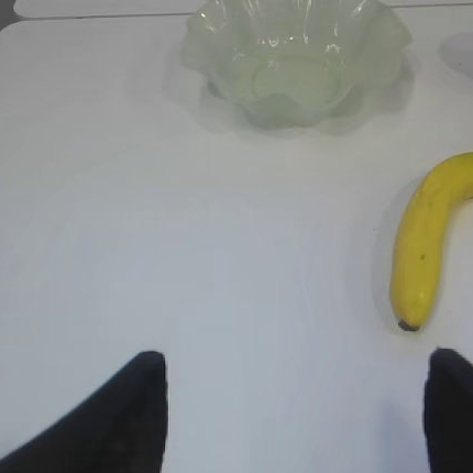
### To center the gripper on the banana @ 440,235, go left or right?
The answer is right.

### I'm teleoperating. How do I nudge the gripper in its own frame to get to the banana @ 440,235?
Move 11.0 cm right, 6.3 cm down and 27.3 cm forward.

